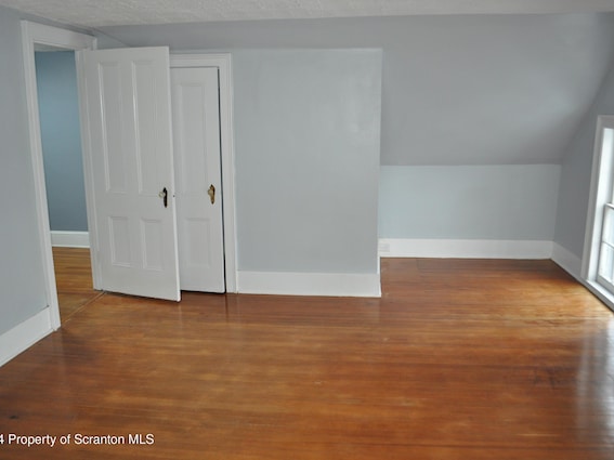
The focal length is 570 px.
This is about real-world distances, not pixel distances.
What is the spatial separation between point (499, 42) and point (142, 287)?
3.68 meters

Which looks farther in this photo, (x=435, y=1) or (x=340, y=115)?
(x=340, y=115)

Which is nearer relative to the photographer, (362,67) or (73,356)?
(73,356)

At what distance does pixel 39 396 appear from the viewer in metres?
3.44

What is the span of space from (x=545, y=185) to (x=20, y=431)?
5.34 metres

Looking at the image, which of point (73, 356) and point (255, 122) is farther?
point (255, 122)

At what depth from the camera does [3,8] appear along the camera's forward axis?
3.75m

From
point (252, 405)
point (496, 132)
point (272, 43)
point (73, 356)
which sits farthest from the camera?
point (496, 132)

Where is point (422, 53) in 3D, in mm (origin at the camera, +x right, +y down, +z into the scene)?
(975, -1485, 4796)

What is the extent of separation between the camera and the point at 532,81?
16.6 ft

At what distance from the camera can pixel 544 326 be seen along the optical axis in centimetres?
442

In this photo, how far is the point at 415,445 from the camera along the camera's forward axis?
2.92 meters

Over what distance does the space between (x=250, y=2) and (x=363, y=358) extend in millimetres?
2479

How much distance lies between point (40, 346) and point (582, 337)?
394 centimetres

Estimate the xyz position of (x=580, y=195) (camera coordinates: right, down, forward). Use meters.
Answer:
(2.65, -0.34, 5.50)

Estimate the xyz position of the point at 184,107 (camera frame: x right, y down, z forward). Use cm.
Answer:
(-106, -106, 494)

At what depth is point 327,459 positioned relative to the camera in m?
2.81

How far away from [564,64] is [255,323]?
3.41 metres

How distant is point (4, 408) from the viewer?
3.30m

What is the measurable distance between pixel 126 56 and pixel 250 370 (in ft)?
8.90

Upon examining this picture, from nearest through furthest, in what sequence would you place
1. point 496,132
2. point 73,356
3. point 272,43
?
point 73,356
point 272,43
point 496,132

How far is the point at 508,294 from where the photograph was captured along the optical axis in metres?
5.14

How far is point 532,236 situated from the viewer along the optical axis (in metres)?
6.24
